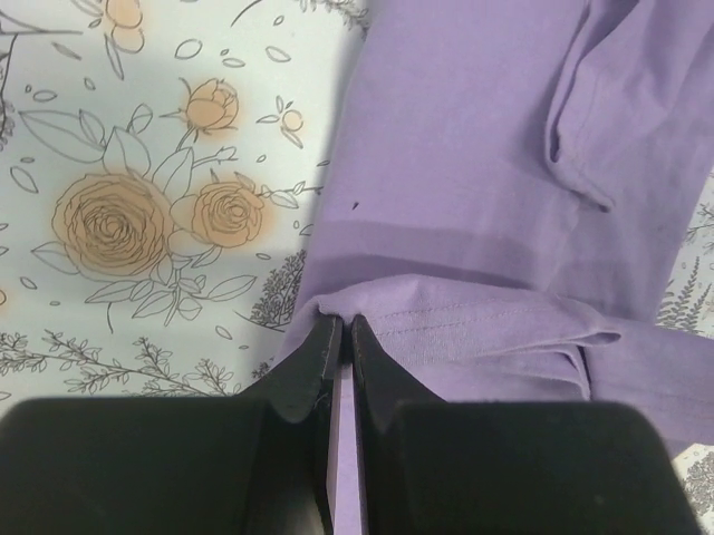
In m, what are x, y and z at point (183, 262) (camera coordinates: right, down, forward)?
(-0.065, -0.004, 0.171)

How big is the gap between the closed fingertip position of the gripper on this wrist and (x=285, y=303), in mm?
49

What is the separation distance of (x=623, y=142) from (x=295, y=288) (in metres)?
0.165

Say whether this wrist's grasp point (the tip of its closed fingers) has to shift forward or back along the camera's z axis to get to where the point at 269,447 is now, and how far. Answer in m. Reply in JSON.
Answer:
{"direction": "back", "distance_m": 0.112}

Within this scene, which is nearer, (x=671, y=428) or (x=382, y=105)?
(x=382, y=105)

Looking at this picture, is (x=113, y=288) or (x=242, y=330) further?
(x=242, y=330)

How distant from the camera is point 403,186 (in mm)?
184

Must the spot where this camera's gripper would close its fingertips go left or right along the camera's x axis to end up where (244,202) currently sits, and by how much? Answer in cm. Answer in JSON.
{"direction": "left", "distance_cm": 3.9}

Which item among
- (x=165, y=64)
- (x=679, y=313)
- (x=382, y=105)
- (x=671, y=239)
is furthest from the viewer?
(x=679, y=313)

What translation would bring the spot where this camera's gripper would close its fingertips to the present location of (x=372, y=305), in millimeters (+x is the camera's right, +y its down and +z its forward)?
(10, -5, 16)

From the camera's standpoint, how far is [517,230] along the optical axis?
0.665ft

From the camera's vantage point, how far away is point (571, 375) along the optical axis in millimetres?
185

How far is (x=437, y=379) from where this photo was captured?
184 millimetres

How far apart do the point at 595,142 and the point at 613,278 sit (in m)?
0.080

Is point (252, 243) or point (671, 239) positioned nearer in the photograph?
point (252, 243)

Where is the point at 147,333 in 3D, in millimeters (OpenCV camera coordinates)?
(-81, 25, 175)

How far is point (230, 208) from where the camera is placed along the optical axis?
0.170 metres

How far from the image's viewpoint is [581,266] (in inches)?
8.94

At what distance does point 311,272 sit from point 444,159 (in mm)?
74

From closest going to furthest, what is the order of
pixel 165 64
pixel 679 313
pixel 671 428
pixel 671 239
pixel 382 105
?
pixel 165 64 → pixel 382 105 → pixel 671 428 → pixel 671 239 → pixel 679 313

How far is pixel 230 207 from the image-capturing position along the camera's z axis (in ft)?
0.558

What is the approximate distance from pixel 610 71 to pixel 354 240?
0.137m

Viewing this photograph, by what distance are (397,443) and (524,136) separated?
0.191 m

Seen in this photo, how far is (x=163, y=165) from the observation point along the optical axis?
0.158 metres

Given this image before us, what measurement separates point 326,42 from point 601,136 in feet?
0.428

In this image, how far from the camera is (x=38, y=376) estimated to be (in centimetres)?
16.7

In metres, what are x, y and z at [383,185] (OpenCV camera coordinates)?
(0.014, -0.036, 0.181)
